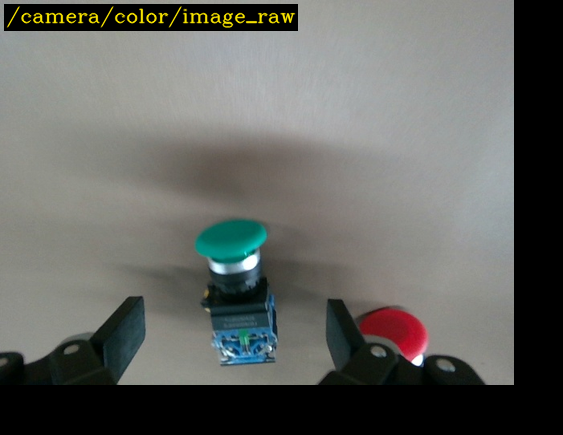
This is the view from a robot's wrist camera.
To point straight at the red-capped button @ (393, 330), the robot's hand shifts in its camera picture down.
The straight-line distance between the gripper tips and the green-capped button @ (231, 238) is 4 centimeters.
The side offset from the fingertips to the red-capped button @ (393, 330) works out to 9 centimeters to the right.
